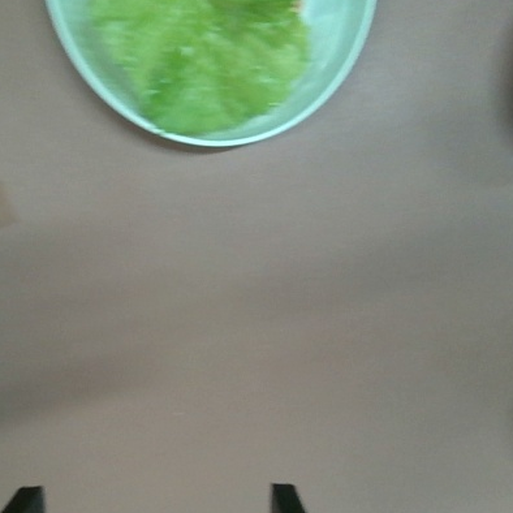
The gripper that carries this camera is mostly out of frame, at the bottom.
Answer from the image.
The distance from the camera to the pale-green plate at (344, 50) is 32 cm.
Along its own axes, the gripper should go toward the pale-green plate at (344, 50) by 11 cm to the right and 22 cm up.
